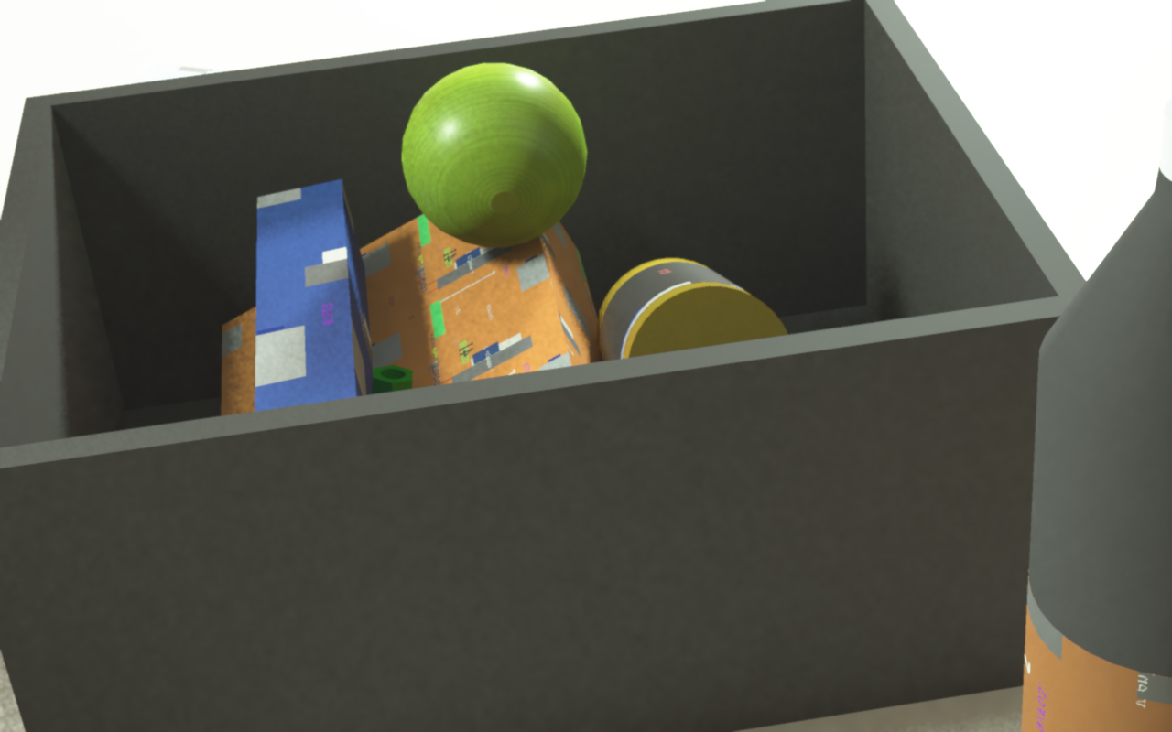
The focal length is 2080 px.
In the actual world, the nut at (391, 379) is how far from the box at (309, 300) in centimeters?
~5 centimeters
Which has more distance from the camera: the spot at (385, 145) or the nut at (391, 379)?
the spot at (385, 145)
What depth does the camera see the box at (309, 300) at in centimeters?
~85 centimeters
Depth reading at the spot at (148, 404) in centimeters?
~103 centimeters
From this vantage point, how far off is the spot at (951, 89) in centimeters?
~88 centimeters
